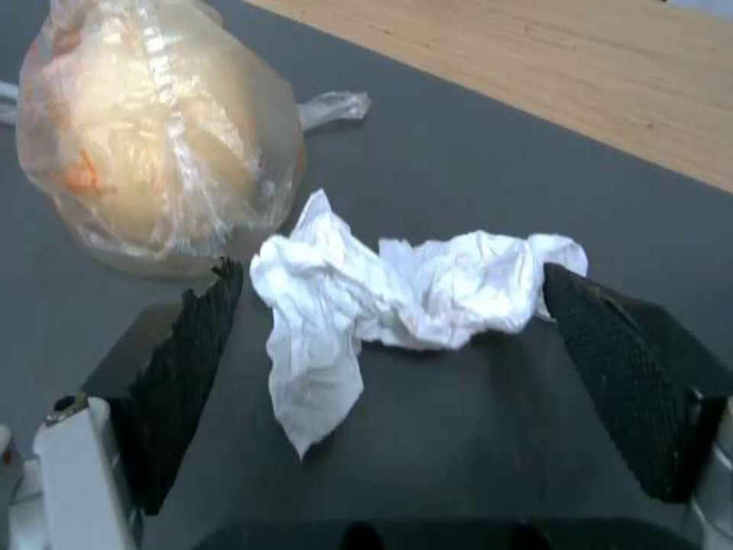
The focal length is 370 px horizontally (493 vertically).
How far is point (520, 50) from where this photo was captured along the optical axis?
0.865 ft

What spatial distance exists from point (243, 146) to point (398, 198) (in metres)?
0.071

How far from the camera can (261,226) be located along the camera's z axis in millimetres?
154

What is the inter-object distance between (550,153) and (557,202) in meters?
0.031

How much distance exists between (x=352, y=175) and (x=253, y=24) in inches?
5.71

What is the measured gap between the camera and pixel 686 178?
0.627ft

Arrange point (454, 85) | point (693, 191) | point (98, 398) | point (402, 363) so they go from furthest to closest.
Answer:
point (454, 85)
point (693, 191)
point (402, 363)
point (98, 398)

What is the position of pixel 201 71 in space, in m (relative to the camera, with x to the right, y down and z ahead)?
(-0.062, -0.055, 0.136)

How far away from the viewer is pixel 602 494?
0.365ft

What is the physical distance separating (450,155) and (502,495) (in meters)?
0.126

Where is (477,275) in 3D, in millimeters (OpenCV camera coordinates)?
(38, 1, 131)

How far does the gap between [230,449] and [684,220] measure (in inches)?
8.28

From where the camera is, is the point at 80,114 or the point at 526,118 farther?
the point at 526,118

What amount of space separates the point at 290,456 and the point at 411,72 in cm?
19.1

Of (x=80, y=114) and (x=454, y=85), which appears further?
(x=454, y=85)

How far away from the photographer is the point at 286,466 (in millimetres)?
112

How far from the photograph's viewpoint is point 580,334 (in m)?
0.105

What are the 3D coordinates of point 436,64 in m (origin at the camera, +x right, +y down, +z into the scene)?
(0.045, -0.103, 0.246)

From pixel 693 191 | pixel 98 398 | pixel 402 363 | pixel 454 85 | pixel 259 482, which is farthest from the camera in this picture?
pixel 454 85

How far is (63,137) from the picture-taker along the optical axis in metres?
0.130

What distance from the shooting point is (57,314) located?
0.133 m

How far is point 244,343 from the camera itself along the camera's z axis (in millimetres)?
131

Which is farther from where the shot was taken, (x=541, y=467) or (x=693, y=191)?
(x=693, y=191)
